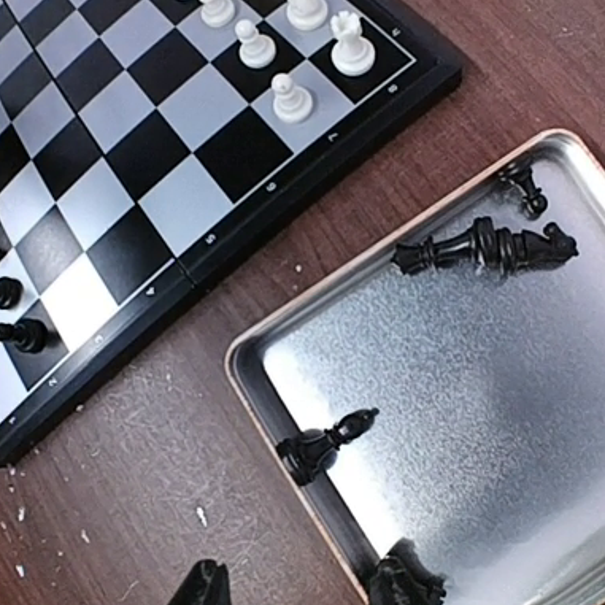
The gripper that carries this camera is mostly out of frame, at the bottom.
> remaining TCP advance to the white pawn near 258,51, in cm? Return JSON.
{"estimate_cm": 17.3}
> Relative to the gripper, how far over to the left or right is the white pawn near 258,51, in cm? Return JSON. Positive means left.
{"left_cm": 1.6}
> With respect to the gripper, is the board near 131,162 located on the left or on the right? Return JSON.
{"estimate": "left"}
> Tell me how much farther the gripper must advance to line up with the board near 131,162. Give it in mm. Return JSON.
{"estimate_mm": 169}
